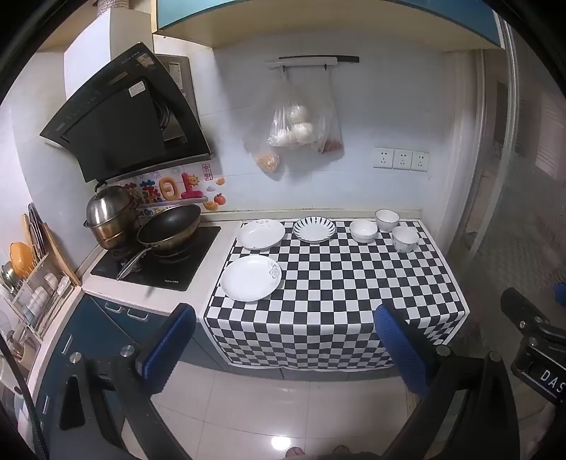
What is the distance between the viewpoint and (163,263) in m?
0.931

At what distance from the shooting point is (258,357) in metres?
0.782

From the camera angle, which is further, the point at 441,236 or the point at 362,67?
the point at 441,236

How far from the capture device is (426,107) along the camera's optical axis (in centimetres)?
69.1

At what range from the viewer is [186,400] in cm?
107.1

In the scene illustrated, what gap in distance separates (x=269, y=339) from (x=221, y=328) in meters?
0.168

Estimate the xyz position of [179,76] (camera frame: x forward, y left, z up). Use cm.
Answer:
(65.2, 44.7, 68.6)

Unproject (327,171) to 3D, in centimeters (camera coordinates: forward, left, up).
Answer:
(96.6, -19.5, 31.1)

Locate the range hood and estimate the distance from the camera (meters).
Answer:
(120, 117), 0.604 meters

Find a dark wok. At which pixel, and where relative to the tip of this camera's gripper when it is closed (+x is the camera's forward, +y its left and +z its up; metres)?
(170, 226), offset (0.915, 0.609, 0.094)

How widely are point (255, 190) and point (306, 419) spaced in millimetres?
1373

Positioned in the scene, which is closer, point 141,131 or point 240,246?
point 141,131

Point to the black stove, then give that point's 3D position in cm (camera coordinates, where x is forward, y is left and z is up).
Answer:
[159,269], at (90.3, 59.2, -14.8)

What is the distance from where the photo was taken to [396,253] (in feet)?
2.758

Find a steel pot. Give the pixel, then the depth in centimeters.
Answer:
[110,216], 85.6 centimeters

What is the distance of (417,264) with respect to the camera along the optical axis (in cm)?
77.6

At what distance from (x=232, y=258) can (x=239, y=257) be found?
0.106 feet

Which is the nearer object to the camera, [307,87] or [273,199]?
[307,87]

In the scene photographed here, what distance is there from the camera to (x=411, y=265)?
0.777m

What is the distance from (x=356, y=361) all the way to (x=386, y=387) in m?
0.692

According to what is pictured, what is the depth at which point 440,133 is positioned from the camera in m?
0.745
